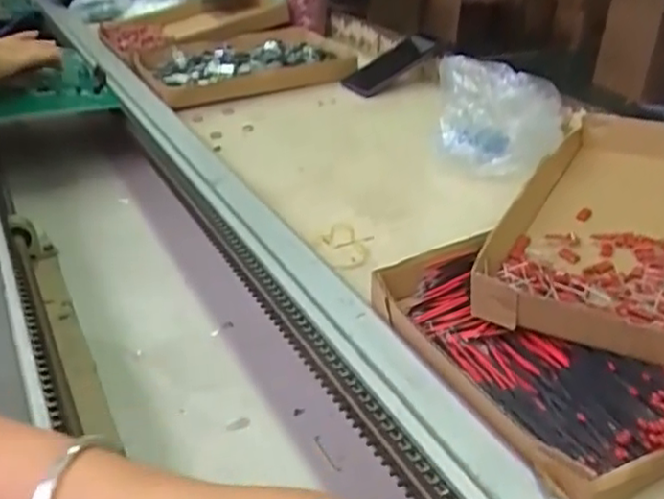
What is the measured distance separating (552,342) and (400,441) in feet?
0.43

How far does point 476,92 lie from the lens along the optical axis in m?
0.69

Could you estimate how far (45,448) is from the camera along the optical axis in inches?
9.26

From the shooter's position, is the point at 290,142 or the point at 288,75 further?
the point at 288,75

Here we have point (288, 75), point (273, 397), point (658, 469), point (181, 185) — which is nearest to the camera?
point (658, 469)

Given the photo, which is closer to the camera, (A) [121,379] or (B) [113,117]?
(A) [121,379]

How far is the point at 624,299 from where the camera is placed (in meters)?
0.47

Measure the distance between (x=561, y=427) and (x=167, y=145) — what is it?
0.61m

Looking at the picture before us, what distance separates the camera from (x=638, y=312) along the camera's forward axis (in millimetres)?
451

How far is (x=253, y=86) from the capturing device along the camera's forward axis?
1.01m

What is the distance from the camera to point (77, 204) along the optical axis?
1.05m

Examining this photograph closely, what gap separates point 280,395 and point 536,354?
0.829ft

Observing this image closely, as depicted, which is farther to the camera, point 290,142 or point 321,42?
point 321,42

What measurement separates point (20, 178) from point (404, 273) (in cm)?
79.4

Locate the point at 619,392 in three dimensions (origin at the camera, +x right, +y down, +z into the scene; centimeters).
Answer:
(17.8, 8.8, 41.2)

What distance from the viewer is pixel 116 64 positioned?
1.30 m

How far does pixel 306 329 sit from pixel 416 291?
0.303 ft

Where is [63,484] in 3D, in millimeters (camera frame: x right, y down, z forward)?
(-90, 78, 222)

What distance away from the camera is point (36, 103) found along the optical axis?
1.01 metres

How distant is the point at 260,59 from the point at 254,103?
13.6 centimetres

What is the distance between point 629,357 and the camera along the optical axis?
1.412 ft

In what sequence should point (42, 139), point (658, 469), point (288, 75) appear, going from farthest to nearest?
1. point (42, 139)
2. point (288, 75)
3. point (658, 469)

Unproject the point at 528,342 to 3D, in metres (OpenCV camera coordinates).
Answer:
(0.138, 0.065, 0.469)
